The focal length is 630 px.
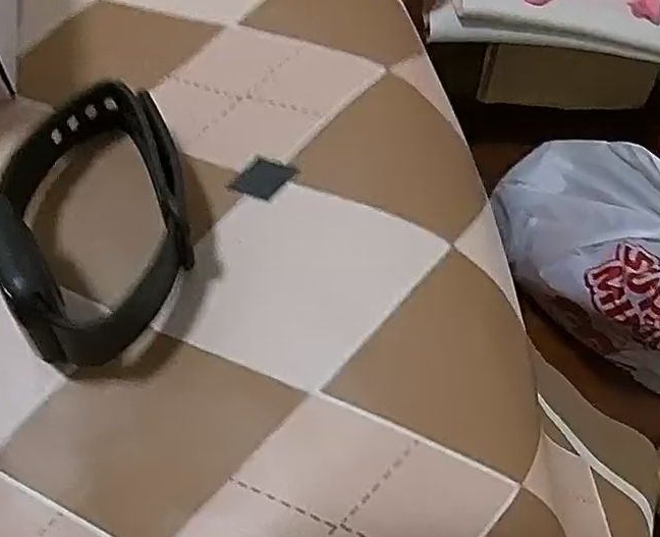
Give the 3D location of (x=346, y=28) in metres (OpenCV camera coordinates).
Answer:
(0.006, -0.077, 0.190)

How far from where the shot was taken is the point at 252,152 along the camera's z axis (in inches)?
6.64

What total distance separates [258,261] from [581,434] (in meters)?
0.13

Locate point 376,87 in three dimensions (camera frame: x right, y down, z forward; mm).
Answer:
(14, -54, 179)

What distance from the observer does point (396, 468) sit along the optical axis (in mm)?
131

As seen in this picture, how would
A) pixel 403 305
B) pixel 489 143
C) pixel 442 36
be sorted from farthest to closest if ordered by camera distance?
pixel 489 143, pixel 442 36, pixel 403 305

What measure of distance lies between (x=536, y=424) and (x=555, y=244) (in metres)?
0.46

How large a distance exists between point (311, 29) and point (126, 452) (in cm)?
13.7

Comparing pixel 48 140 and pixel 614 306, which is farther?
pixel 614 306

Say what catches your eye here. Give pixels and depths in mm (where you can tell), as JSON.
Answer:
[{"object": "watch band", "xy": [88, 253]}, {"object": "brown-and-cream checkered cover", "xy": [281, 421], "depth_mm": 136}]

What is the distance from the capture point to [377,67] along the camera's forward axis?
7.21 inches

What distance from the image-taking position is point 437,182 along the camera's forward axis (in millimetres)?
167

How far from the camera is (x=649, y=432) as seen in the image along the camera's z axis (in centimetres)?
60.9

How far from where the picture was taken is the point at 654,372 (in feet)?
1.94

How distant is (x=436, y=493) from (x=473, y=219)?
0.241 feet

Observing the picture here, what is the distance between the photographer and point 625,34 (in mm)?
574

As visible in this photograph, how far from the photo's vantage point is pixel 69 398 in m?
0.14

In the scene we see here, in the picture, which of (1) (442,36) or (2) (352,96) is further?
(1) (442,36)
